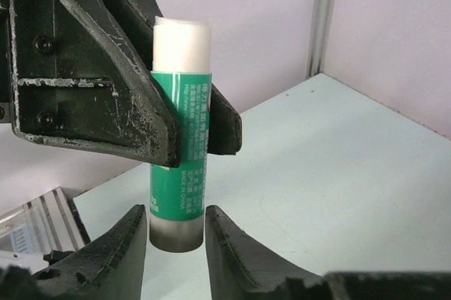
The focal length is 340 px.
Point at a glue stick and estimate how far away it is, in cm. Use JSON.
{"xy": [181, 62], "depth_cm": 9.8}
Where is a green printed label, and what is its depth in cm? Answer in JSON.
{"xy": [176, 184], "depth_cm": 10.9}
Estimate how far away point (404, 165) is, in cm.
64.2
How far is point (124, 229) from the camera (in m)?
0.111
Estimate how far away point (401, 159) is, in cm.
65.2
